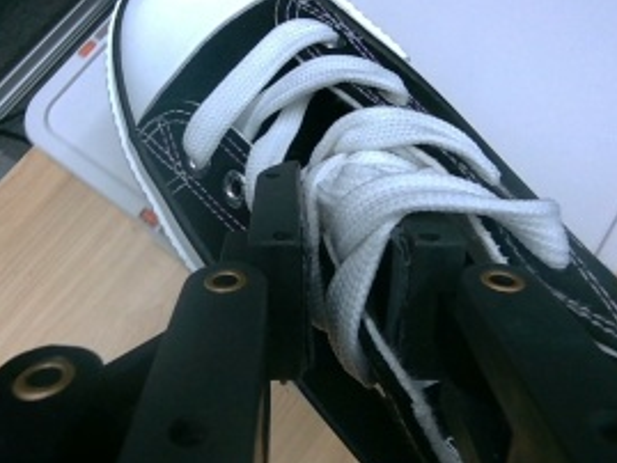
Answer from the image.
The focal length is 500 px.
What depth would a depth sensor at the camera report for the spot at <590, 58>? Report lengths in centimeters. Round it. 23cm.
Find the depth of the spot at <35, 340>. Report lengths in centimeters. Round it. 37cm.
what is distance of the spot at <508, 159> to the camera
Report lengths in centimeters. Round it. 22cm.
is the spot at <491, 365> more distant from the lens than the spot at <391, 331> No.
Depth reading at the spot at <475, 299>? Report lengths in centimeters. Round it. 7cm.
